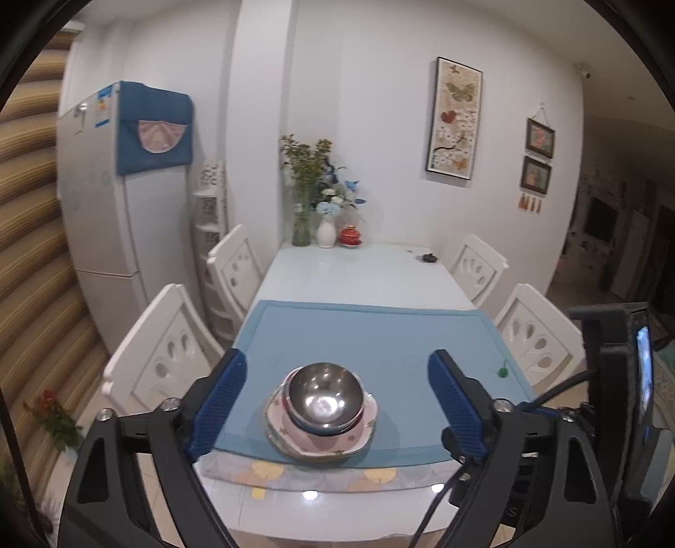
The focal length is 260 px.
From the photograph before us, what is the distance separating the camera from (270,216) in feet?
3.443

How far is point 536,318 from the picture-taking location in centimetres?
60.3

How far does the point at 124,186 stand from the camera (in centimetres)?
66.2

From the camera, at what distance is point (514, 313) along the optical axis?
0.698 metres

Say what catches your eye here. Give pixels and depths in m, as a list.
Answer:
- pink flowered plate (357, 441): 0.353 m
- blue mat (371, 337): 0.652 m
- shiny steel bowl (325, 398): 0.369 m

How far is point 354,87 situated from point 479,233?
0.995 metres

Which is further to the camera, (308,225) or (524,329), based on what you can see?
(308,225)

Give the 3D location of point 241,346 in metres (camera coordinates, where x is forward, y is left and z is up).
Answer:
(0.577, 0.224, -0.156)

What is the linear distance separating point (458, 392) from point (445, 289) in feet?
3.032

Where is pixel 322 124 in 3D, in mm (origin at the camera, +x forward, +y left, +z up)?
(1021, 56, 712)

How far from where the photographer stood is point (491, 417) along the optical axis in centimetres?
6.6

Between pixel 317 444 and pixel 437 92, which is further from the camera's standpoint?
pixel 437 92

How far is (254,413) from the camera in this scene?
1.387ft

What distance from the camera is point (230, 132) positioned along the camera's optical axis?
86.9 cm

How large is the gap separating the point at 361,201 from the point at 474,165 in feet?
2.076

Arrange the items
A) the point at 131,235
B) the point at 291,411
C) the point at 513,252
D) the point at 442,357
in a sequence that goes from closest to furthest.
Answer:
1. the point at 442,357
2. the point at 291,411
3. the point at 131,235
4. the point at 513,252

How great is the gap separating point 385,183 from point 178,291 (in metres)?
0.998

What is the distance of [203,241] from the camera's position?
1222 mm
